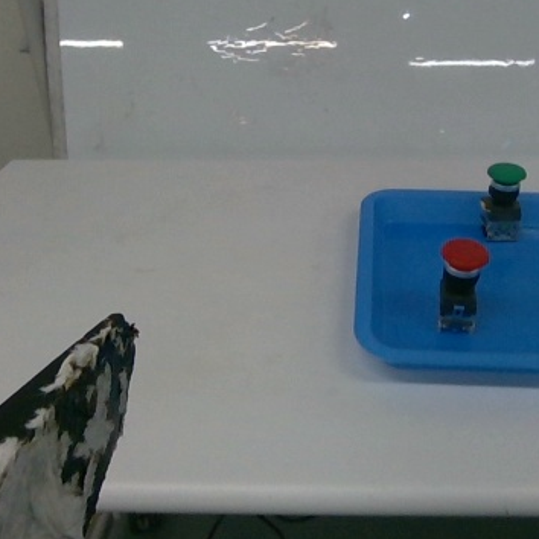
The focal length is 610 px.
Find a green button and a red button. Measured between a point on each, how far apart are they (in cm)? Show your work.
Green button: at (504, 172), depth ≈ 60.0 cm
Red button: at (465, 255), depth ≈ 48.1 cm
Gap in the image plane ≈ 9.3 cm
Depth gap = 60.0 − 48.1 = 11.9 cm
Distance = √(gap in the image plane² + depth gap²) = √(9.3² + 11.9²) = 15.1 cm
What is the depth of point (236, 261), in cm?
60.7
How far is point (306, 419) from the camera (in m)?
0.438
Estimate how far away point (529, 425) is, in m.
0.431
